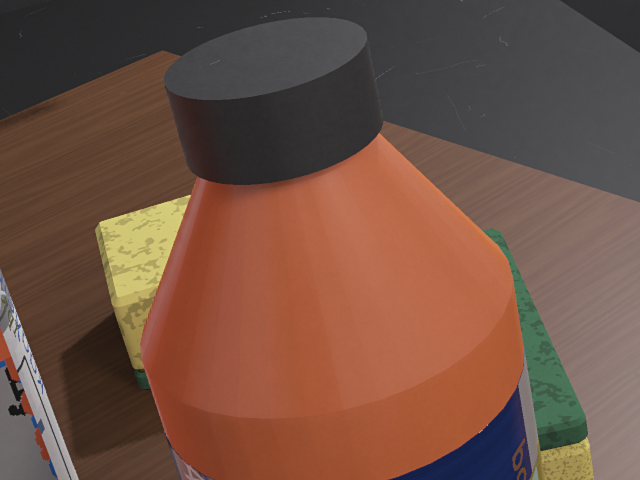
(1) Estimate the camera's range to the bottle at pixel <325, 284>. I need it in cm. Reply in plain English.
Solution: 17.9 centimetres from the camera.
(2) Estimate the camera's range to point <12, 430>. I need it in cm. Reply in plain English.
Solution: 22.2 centimetres from the camera.
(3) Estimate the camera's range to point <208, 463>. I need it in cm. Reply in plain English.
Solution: 19.1 centimetres from the camera.
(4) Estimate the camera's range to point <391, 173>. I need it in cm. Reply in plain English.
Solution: 18.7 centimetres from the camera.
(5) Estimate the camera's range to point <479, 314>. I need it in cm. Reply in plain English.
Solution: 18.7 centimetres from the camera.
